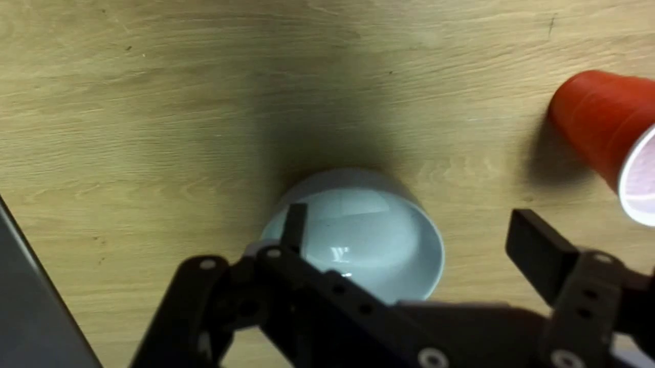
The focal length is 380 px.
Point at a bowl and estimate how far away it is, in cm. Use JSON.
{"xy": [369, 240], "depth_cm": 40.8}
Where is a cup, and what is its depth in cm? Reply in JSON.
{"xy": [604, 118], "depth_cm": 26.9}
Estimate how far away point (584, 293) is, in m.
0.092
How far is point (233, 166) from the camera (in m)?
0.366
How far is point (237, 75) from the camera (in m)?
0.322
